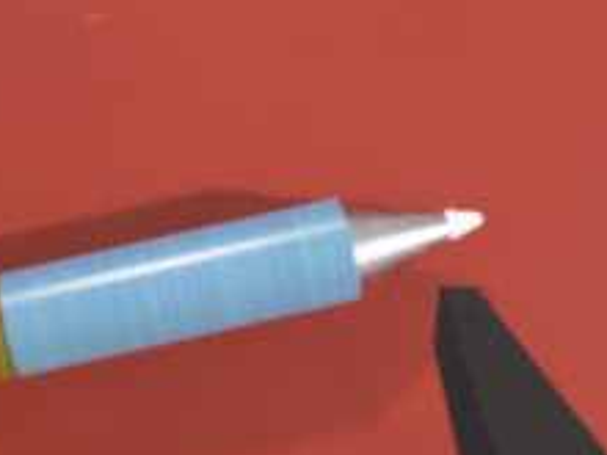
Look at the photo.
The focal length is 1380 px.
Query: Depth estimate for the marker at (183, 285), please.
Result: 234 millimeters
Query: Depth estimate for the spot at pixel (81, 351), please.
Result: 235 millimeters
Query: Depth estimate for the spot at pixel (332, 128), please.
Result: 255 millimeters
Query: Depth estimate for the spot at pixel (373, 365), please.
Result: 255 millimeters
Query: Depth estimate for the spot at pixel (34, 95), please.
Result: 249 millimeters
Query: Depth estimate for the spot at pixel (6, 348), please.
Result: 231 millimeters
